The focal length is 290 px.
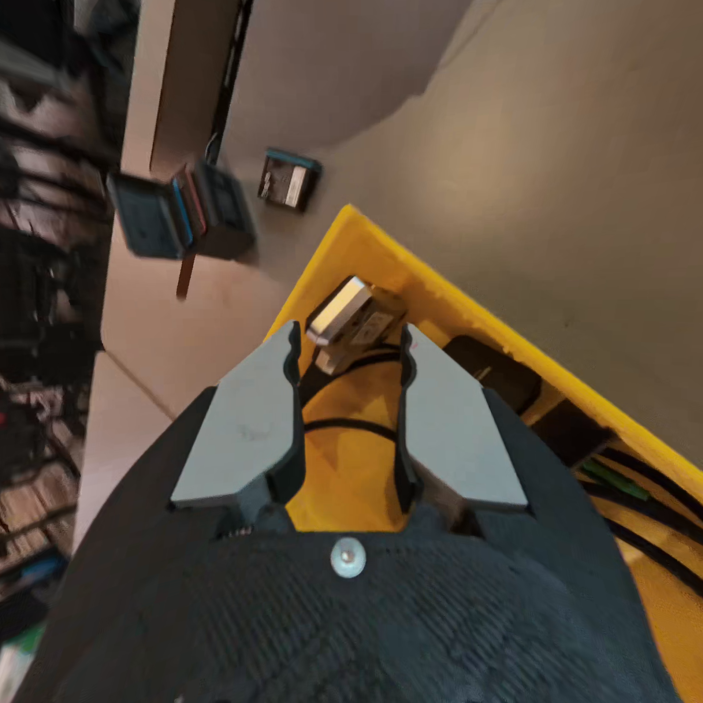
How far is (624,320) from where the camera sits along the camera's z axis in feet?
0.560

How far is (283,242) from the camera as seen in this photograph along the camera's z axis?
278 mm

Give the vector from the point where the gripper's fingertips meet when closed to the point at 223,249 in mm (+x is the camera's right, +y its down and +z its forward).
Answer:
(-121, -83, 129)

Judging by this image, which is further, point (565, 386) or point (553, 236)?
point (553, 236)

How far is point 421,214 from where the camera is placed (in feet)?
0.712

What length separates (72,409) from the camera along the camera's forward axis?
204.8cm

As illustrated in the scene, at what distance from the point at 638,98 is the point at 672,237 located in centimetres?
7.6

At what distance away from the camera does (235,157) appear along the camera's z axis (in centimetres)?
29.3

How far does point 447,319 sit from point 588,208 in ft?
0.329

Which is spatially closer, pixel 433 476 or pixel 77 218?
pixel 433 476

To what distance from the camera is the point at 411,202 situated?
219 mm

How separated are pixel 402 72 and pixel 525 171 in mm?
116

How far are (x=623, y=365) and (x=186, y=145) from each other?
17.30 inches

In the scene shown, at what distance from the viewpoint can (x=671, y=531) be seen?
0.552ft

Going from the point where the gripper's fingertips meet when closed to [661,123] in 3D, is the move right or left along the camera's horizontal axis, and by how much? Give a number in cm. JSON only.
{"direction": "right", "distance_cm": 16.2}

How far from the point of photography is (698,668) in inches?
6.68

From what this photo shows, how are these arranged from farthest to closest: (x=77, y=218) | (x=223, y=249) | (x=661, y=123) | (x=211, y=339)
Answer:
(x=77, y=218)
(x=211, y=339)
(x=223, y=249)
(x=661, y=123)

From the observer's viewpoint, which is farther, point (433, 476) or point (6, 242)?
point (6, 242)

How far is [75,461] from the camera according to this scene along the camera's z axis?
2.416m

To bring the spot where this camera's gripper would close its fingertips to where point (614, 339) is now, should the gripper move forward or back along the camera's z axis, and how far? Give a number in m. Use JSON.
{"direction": "forward", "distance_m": 0.021}

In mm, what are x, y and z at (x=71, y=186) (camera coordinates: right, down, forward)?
(-1682, -991, 1773)

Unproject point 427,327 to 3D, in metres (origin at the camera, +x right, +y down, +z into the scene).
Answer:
(0.057, -0.018, 0.223)

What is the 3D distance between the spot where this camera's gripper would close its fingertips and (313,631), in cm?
12.3

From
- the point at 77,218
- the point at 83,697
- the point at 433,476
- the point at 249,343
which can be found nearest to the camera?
the point at 83,697

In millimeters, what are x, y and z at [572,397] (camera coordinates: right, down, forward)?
(89, 18, 119)

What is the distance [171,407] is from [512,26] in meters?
0.489

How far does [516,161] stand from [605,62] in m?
0.057
